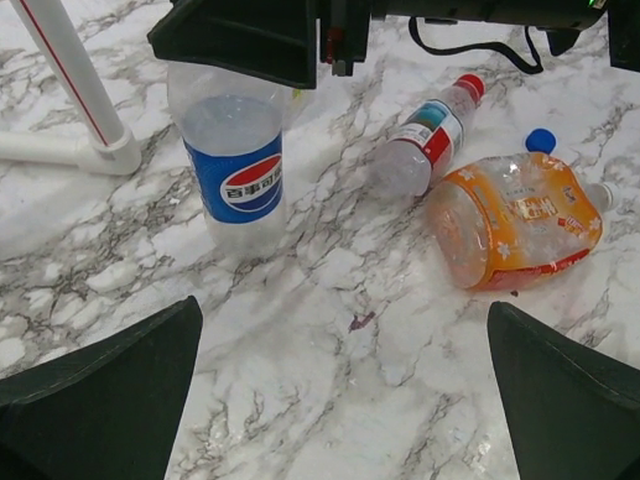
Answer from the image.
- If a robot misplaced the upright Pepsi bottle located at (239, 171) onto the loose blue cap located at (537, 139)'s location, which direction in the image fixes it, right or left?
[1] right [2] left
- [2] left
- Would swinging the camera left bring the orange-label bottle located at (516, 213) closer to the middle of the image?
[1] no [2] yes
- [1] no
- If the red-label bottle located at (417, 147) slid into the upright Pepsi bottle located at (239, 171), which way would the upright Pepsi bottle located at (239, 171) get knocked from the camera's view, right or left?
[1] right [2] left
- [2] left
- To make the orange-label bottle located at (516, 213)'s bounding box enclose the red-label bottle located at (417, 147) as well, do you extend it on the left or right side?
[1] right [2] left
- [2] left
